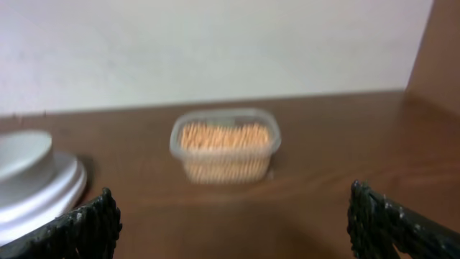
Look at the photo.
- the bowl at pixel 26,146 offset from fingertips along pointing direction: 22.2 cm
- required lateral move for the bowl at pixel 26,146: left
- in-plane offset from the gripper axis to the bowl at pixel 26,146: 29.6 cm to the left and 9.3 cm down
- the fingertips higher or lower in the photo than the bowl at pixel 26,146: lower
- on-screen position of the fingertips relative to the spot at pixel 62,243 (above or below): above
